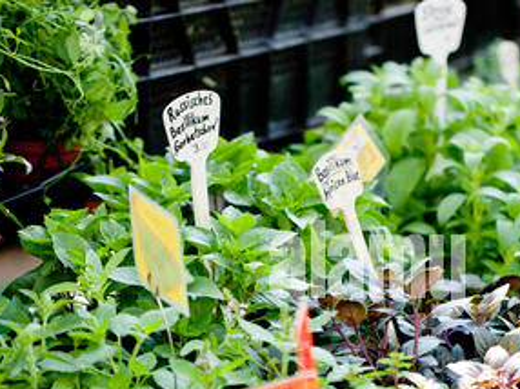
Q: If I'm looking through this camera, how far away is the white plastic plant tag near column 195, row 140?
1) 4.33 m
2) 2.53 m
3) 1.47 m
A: 3
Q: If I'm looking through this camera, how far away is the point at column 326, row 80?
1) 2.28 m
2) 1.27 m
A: 1
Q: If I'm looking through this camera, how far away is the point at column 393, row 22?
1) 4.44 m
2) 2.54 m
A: 2
